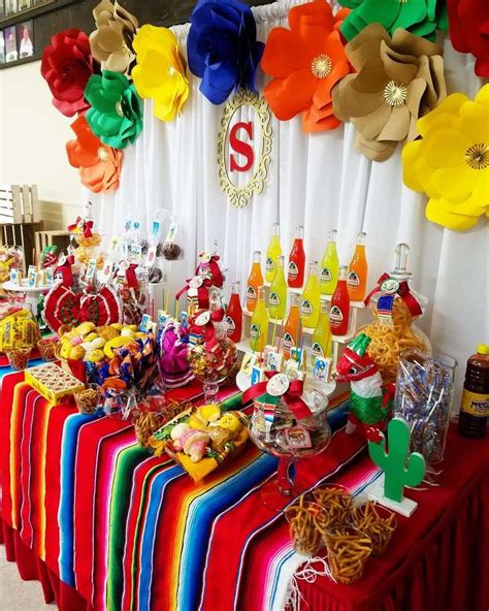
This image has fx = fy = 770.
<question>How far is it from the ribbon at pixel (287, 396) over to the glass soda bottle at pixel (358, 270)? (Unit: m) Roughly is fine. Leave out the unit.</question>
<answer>0.8</answer>
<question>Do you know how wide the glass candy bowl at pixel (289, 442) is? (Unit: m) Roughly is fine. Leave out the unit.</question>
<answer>0.2</answer>
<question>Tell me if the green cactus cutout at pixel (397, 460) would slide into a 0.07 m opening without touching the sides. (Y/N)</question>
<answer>N.</answer>
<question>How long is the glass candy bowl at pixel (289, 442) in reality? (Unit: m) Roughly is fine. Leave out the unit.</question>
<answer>0.3</answer>
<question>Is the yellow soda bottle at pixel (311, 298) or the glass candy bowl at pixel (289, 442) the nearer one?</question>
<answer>glass candy bowl</answer>
